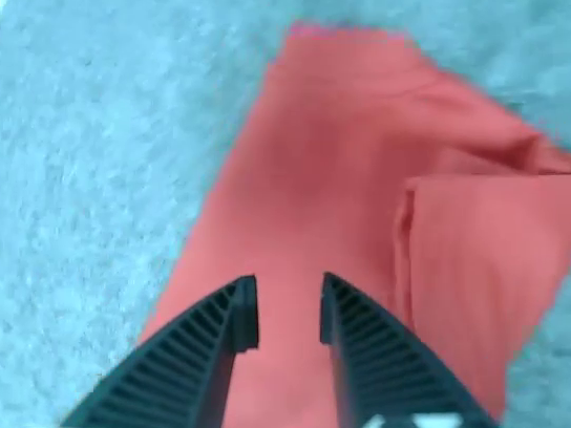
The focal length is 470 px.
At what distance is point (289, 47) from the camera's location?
0.222 m

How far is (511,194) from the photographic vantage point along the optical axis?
0.186m

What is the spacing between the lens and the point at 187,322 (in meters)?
0.111

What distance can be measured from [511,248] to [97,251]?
19.9 cm

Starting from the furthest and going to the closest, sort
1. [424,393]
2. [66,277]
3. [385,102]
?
[66,277] → [385,102] → [424,393]

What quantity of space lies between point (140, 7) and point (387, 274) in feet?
0.620

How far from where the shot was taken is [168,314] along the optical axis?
9.36 inches

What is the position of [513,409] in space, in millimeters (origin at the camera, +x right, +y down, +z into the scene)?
(91, 78, 190)

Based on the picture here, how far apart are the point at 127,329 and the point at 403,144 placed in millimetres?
164

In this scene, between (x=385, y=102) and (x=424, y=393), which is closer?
(x=424, y=393)

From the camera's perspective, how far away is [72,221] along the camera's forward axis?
0.257 metres

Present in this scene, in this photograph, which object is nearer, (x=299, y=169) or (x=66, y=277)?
(x=299, y=169)

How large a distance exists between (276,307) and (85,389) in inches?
4.50

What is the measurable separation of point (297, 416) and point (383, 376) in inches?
5.36

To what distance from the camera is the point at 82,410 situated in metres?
0.083

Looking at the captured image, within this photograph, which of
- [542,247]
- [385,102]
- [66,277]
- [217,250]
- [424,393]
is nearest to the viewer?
[424,393]

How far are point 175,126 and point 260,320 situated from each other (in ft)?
0.350

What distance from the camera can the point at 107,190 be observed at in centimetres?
25.2

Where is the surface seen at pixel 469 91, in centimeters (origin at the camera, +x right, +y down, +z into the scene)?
(7.6, -5.1, 19.7)

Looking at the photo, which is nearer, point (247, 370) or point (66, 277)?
point (247, 370)

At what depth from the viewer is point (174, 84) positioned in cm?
24.3

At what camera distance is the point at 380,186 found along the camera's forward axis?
20.9 centimetres

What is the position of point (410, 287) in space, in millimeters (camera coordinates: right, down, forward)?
(52, 31, 199)
